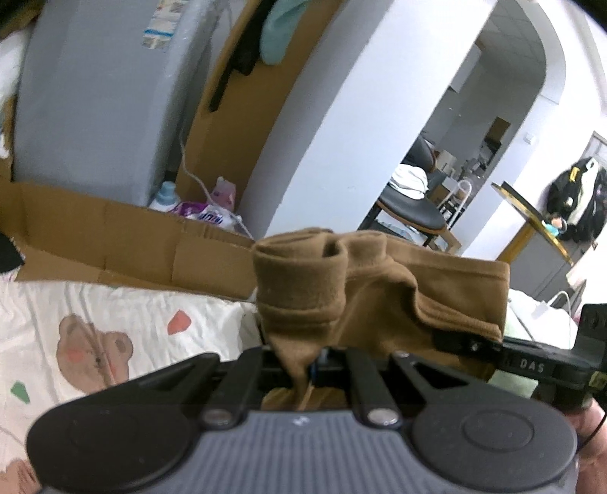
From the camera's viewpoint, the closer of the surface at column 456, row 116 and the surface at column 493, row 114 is the surface at column 493, row 114.
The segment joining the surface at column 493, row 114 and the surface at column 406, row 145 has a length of 10 feet.
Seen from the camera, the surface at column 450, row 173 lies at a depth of 9 feet.
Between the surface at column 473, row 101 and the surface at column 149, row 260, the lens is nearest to the surface at column 149, row 260.
